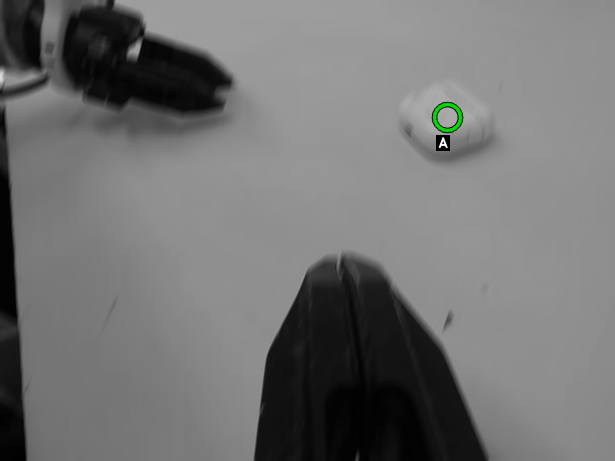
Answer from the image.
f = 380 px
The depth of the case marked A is 0.226 m.
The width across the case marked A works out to 0.049 m.
